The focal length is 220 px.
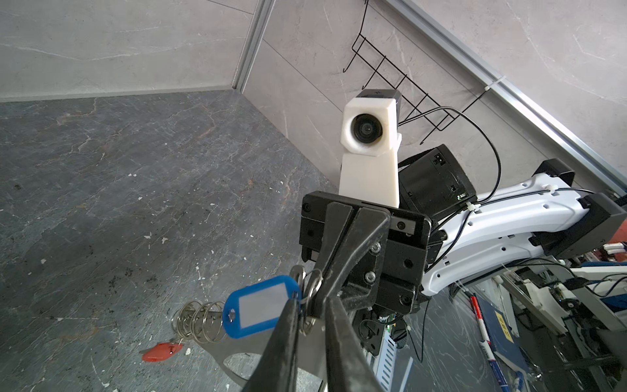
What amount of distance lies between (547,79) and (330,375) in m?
0.723

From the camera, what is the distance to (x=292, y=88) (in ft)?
2.559

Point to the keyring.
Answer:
(198, 324)

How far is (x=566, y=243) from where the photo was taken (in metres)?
0.299

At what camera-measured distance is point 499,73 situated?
506 mm

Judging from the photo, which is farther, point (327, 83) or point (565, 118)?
point (327, 83)

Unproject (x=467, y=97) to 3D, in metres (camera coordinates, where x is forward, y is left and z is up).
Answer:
(0.562, -0.396, 0.211)

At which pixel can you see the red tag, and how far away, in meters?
(160, 351), 0.283 meters

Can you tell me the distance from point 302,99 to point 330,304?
76.8 centimetres

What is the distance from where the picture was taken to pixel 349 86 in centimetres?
68.9

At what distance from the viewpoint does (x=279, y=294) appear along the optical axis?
4.01 inches

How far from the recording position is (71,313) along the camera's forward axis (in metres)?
0.273

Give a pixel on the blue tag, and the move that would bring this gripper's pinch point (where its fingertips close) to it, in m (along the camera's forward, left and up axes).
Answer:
(262, 306), offset (0.008, 0.023, -0.001)

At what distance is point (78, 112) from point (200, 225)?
1.069 ft

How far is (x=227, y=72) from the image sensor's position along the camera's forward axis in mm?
773

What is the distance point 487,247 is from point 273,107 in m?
0.751

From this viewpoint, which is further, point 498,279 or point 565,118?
point 498,279

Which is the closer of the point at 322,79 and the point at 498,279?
the point at 322,79

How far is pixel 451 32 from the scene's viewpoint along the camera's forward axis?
1.745ft

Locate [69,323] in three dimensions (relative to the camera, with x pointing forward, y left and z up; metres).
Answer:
(0.268, 0.298, -0.158)
